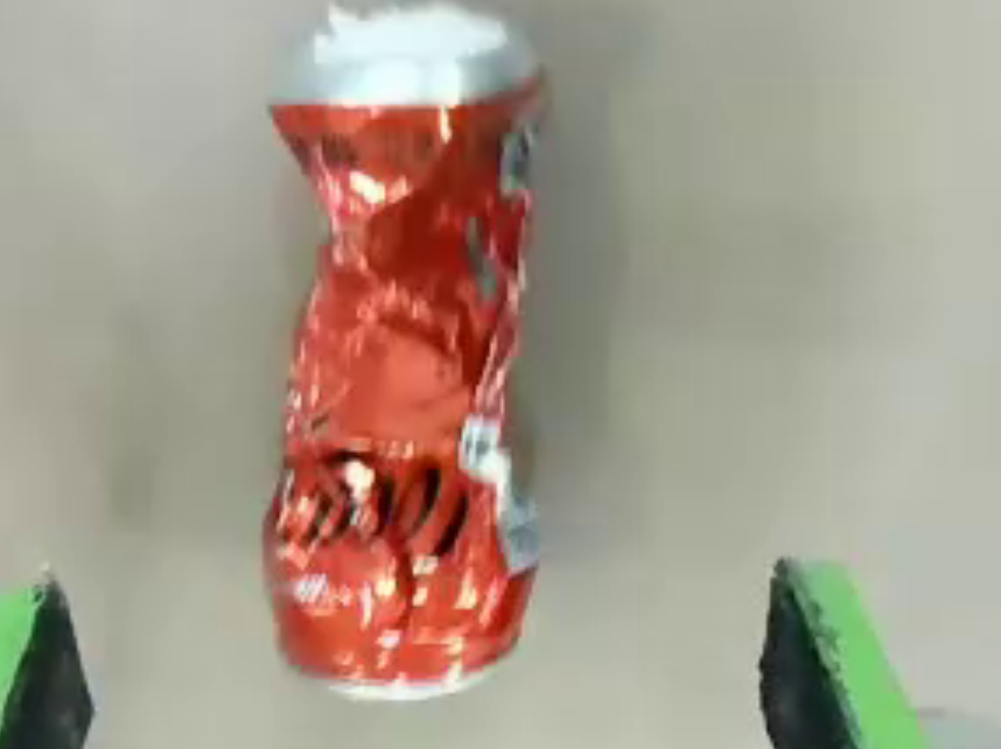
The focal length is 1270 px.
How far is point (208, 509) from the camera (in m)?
0.275
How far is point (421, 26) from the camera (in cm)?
21.4
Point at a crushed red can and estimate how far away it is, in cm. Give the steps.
Position in the image: (400, 348)
Edge pixels: (399, 698), (404, 8)
Size in pixels = √((404 - 399)² + (698 - 8)²) = 690 px
Real size ≈ 12.7 cm
Distance = focal length · real size / size in pixels = 1270 · 12.7 / 690 = 23.4 cm
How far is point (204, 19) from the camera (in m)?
0.246
